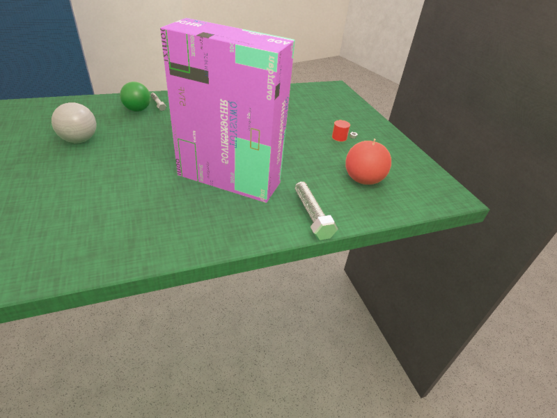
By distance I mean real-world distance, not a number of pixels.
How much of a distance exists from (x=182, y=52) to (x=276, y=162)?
19.2 centimetres

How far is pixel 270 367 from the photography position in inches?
48.01

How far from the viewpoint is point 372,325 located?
1371 millimetres

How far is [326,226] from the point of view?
489 mm

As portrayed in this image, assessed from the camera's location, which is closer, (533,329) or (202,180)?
(202,180)

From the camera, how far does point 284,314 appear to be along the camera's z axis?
4.519 feet

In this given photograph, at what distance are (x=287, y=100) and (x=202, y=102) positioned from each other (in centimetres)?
11.5

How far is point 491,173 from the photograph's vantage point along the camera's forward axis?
2.636 ft

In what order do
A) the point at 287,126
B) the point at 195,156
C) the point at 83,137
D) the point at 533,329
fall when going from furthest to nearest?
the point at 533,329, the point at 287,126, the point at 83,137, the point at 195,156

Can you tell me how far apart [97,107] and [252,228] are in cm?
46.3

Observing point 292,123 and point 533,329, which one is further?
point 533,329

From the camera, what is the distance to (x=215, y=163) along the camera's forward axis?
0.547 meters

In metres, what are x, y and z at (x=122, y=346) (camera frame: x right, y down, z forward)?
(-0.524, 0.461, 1.233)

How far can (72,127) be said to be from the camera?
1.957 feet

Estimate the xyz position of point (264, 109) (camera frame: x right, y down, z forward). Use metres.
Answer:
(-0.018, -0.126, 0.463)

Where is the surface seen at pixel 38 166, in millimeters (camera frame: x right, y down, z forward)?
(-378, -66, 580)

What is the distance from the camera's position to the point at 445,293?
3.280ft

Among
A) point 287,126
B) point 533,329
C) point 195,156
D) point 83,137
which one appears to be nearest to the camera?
point 195,156

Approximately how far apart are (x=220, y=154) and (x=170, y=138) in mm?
188

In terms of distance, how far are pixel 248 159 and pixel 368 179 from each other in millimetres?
196

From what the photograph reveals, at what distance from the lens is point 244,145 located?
50.8 cm

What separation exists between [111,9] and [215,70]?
93.70 inches
